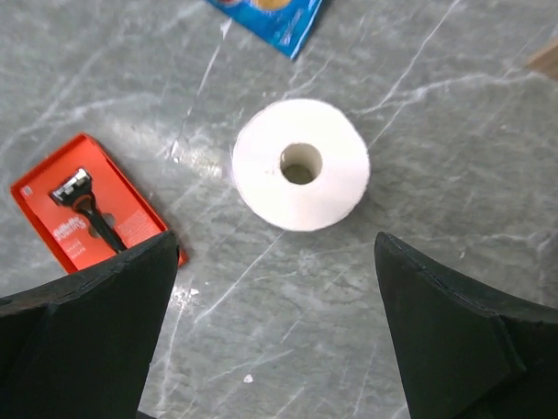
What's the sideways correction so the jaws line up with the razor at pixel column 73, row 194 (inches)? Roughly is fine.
left 9
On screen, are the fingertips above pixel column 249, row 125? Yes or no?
no
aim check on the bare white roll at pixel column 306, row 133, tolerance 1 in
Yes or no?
no
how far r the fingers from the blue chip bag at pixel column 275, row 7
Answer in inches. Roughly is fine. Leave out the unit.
13
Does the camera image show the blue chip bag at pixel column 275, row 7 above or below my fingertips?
above
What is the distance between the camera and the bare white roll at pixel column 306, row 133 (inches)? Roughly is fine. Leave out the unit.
12
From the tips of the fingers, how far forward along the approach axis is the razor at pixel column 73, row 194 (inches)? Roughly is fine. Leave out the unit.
6
